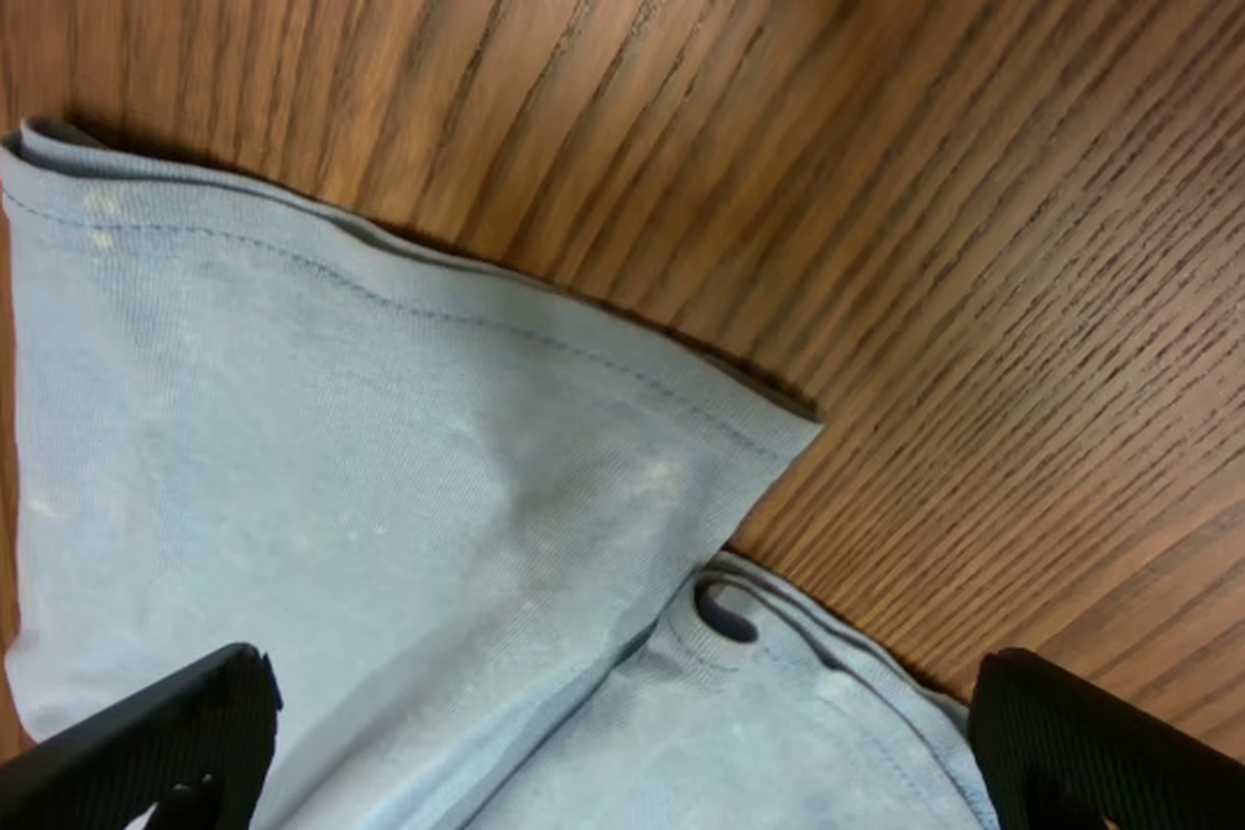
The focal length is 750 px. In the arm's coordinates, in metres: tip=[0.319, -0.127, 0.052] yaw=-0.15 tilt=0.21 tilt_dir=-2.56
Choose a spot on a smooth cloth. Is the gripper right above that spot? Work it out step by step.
Smooth cloth: at (386, 471)
Going straight down, the gripper lands at: (672, 432)
Error right in the picture ≈ -0.062 m
Error up in the picture ≈ -0.018 m
Picture right, in the arm's axes = (cos(yaw), sin(yaw)) = (cos(-0.15), sin(-0.15)) = (0.989, -0.149)
Picture up, in the arm's axes = (-sin(yaw), cos(yaw)) = (0.149, 0.989)
Move = error right · picture right + error up · picture up = -0.062 · (0.989, -0.149) + (-0.018) · (0.149, 0.989) = (-0.064, -0.009) m
Target = tip + move = (0.319, -0.127) + (-0.064, -0.009) = (0.255, -0.136) m
Distance to move = √((-0.064)² + (-0.009)²) = 0.065 m
Lined up (within 0.02 m)? 0.065 ≥ 0.02, so no
